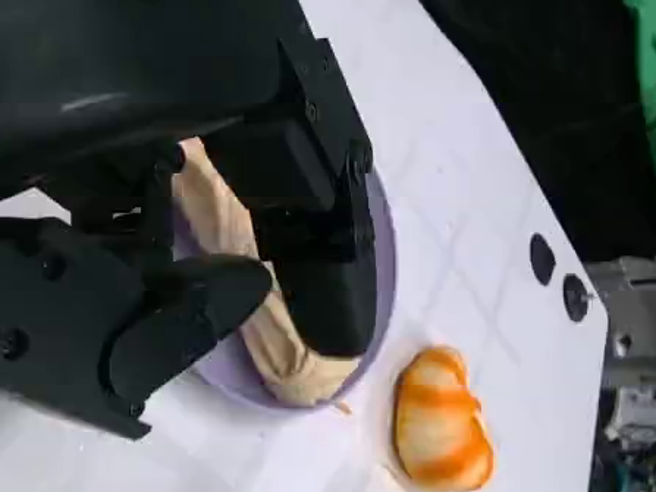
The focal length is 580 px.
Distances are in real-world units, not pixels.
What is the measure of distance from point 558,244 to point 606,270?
331 millimetres

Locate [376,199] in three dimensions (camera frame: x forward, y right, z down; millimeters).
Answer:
(403, 33, -33)

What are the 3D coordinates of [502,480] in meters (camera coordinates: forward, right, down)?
(0.505, 0.149, 0.203)

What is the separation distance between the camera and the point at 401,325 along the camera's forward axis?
0.436m

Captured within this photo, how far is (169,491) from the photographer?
0.907ft

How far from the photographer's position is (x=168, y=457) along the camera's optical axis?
279mm

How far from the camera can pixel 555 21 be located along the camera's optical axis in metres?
0.771

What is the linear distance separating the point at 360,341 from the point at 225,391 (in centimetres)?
16.6

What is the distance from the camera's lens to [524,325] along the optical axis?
1.912 feet

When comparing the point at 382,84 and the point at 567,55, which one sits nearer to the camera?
the point at 382,84

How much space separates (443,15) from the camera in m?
0.825

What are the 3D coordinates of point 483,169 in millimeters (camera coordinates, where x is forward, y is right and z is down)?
(576, 151, -75)

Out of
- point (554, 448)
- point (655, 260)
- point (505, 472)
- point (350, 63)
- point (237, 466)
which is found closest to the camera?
point (237, 466)

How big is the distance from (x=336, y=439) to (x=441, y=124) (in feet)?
0.988

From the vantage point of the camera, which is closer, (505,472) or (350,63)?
(350,63)

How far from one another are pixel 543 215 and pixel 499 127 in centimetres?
11.7

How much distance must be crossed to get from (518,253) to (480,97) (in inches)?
6.47

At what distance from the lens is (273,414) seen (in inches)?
13.07

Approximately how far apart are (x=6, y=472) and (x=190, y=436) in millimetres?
89

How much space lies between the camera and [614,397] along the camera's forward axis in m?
1.626

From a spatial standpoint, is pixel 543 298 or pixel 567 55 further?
pixel 567 55

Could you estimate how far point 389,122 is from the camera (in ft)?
1.542

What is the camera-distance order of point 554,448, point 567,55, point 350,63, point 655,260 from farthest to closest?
point 655,260 → point 567,55 → point 554,448 → point 350,63
